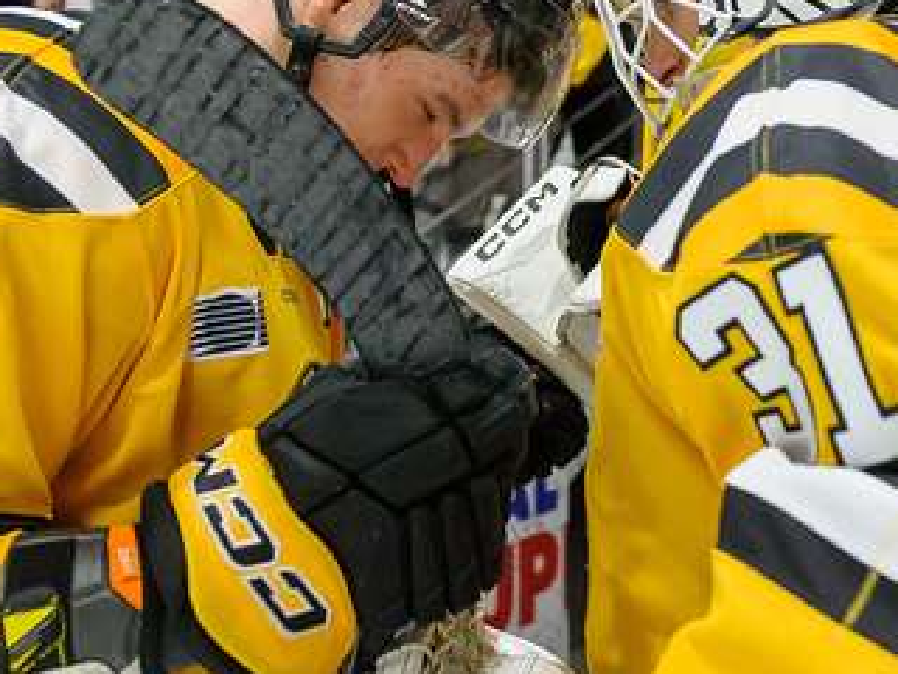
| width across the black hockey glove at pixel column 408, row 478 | 0.17 m |
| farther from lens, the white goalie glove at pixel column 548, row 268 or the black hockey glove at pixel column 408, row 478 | the white goalie glove |
